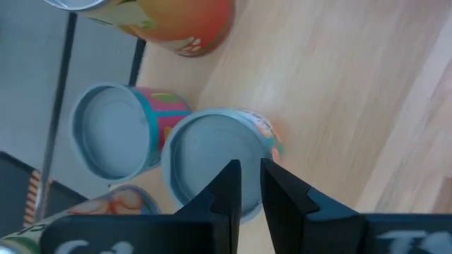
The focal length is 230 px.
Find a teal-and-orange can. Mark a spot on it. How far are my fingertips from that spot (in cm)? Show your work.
Where the fingertips would meet: pixel (249, 169), depth ~ 11.0 cm
Teal-and-orange can: pixel (126, 116), depth ~ 14.5 cm
Ahead = object depth - fingertip depth = 14.5 - 11.0 = 3.5 cm
Right of the fingertips ~ -7.5 cm
Down from the fingertips ~ -2.7 cm
Distance = sqrt(ahead**2 + right**2 + down**2) = sqrt(3.5**2 + (-7.5)**2 + (-2.7)**2) = 8.7 cm
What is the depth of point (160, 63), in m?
0.193
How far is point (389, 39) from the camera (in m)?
0.141
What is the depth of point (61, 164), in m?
1.608
